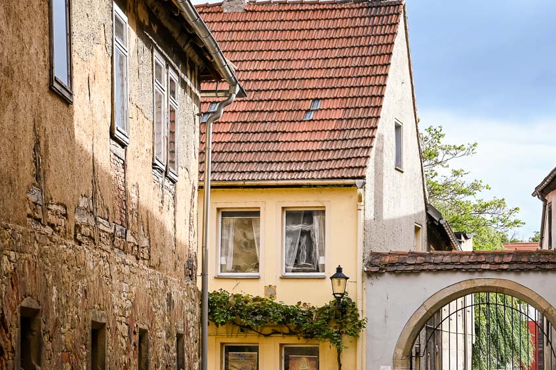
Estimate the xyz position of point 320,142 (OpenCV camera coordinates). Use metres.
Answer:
(0.86, -0.86, 23.95)

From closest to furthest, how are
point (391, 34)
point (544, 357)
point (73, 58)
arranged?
point (73, 58) → point (544, 357) → point (391, 34)

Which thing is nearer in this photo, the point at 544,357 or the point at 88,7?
the point at 88,7

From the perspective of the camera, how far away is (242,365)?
23.3 meters

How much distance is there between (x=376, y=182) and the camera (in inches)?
973

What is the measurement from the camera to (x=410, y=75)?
28580mm

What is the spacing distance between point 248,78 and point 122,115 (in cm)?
1322

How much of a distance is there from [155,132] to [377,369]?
31.6ft

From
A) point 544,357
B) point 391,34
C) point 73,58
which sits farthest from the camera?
point 391,34

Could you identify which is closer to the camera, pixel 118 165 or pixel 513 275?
pixel 118 165

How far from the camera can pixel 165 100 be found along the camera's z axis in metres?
15.4

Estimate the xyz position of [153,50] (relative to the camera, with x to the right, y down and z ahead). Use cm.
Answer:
(-156, -167, 1479)

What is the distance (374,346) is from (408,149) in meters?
6.50

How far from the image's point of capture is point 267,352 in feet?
75.8

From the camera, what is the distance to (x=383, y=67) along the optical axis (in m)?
25.2

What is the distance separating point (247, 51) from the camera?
87.8ft

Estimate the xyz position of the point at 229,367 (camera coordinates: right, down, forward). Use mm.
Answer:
(-948, 3580, 23340)

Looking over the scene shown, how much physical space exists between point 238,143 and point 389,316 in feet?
15.5

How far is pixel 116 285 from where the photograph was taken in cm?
1267

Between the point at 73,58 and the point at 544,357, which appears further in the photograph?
the point at 544,357

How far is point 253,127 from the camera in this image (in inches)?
976

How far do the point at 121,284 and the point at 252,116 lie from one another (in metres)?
12.5

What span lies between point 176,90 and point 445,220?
18687 mm
